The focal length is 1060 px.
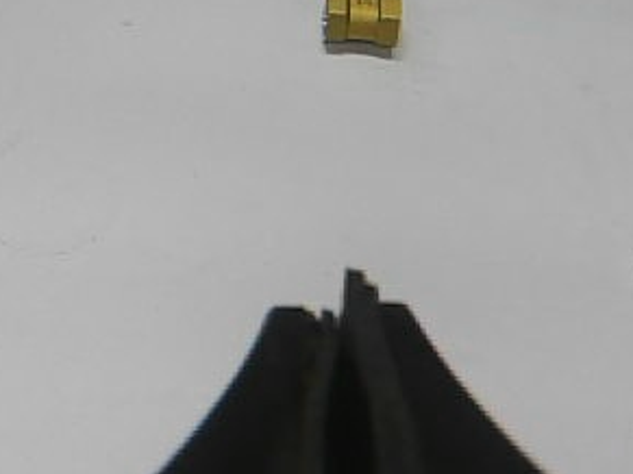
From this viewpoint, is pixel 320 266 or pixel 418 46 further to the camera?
pixel 418 46

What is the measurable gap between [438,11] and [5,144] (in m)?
0.214

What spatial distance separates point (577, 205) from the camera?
0.440 metres

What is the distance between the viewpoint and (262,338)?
118 millimetres

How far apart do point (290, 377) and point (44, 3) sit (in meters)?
0.417

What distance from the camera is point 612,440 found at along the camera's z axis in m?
0.372

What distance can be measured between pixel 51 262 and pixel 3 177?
46mm

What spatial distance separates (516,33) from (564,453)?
22.0 cm

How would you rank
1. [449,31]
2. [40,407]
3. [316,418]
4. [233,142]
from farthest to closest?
[449,31], [233,142], [40,407], [316,418]

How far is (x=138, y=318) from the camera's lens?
15.10 inches

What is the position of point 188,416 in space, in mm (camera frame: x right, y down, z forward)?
(-42, 59, 362)

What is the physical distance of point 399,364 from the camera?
0.110 meters

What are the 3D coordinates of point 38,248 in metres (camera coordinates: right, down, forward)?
(-0.102, 0.004, 0.398)

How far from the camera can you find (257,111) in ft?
1.494

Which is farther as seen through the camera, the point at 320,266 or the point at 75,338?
the point at 320,266

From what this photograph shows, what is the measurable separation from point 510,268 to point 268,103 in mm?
127

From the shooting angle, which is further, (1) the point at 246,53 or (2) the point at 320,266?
(1) the point at 246,53

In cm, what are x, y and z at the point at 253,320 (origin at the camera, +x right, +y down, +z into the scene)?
(-2.3, 3.0, 38.8)

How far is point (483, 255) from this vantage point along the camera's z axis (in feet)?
1.373

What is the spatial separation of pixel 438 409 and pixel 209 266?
307mm

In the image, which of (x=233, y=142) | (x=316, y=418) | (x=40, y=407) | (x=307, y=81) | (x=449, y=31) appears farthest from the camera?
(x=449, y=31)

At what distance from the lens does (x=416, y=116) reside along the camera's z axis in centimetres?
46.4

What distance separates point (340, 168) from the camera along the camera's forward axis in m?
0.440
